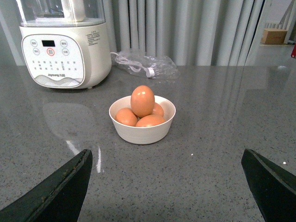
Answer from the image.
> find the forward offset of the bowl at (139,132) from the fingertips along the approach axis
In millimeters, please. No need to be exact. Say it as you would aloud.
one hundred sixty millimetres
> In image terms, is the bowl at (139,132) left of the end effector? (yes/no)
yes
